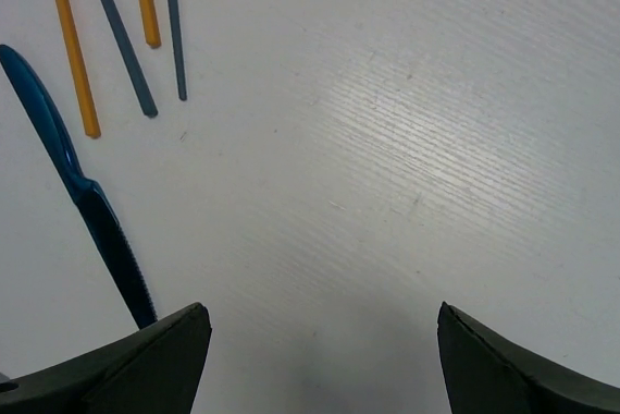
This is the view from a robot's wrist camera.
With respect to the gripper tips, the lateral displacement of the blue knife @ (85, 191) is 15.8 centimeters left.
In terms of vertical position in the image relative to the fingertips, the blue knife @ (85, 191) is further up.
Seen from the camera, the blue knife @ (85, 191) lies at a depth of 26.9 centimeters.
